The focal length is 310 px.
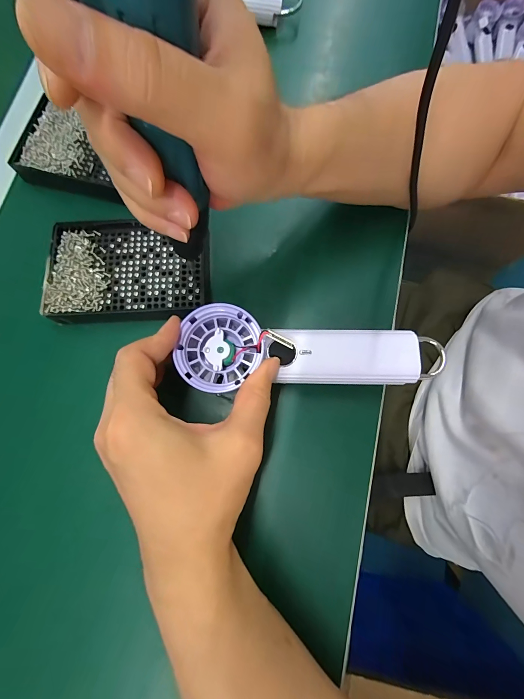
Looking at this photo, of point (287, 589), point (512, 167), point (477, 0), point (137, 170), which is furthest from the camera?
point (477, 0)

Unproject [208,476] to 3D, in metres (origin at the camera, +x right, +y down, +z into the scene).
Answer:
(-0.028, 0.067, 0.162)

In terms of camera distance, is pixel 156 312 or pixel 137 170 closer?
pixel 137 170

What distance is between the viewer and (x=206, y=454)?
0.164 metres

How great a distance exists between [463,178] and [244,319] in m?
0.220

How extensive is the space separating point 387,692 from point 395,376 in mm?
333

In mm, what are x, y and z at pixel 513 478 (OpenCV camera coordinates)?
(214, 110, 261)

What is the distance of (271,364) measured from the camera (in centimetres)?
21.0

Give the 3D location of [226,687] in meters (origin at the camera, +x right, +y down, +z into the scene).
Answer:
(-0.017, 0.162, 0.148)

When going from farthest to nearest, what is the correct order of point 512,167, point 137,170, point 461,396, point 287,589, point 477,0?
point 477,0, point 461,396, point 512,167, point 287,589, point 137,170

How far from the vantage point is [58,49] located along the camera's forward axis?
85 millimetres

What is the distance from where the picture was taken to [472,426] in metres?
0.301

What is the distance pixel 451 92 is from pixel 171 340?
0.257 metres

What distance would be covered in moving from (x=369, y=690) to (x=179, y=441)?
0.354m

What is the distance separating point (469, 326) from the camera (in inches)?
13.70

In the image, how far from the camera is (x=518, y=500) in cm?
25.4

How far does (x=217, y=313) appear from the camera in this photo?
222mm

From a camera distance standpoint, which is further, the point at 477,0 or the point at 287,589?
the point at 477,0

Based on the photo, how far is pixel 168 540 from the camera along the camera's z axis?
15.9 cm

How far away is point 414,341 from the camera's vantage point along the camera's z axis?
0.227m

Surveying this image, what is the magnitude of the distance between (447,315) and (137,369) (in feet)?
1.293

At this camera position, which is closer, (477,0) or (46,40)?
(46,40)

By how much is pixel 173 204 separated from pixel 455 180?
0.243 metres
